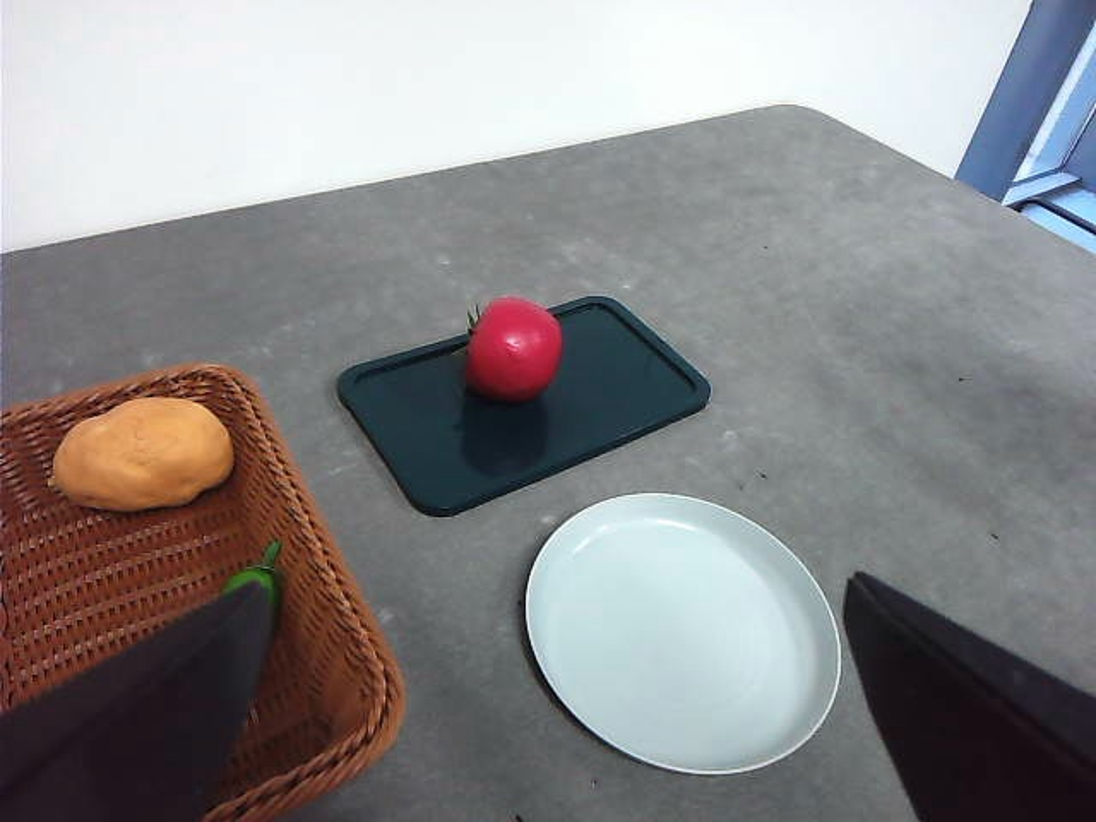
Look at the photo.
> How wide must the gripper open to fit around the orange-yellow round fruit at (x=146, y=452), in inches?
I'd say 2.6 inches.
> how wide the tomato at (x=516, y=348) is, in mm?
Around 70 millimeters across.
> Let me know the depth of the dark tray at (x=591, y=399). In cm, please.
Roughly 62.0 centimeters from the viewpoint.
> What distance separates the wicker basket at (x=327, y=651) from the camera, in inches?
It's roughly 15.6 inches from the lens.
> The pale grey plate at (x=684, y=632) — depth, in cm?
Depth: 47.0 centimeters.
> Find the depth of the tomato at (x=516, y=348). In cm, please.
Around 57.1 centimeters.
